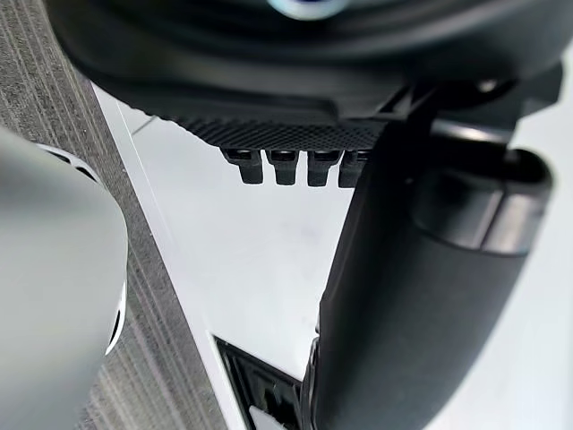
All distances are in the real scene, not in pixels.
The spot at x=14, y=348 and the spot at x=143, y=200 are 50.5 centimeters apart.
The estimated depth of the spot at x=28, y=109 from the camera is 43.8 centimeters.
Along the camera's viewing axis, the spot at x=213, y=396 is 70.8 centimeters out.
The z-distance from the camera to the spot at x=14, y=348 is 10.6 centimeters.
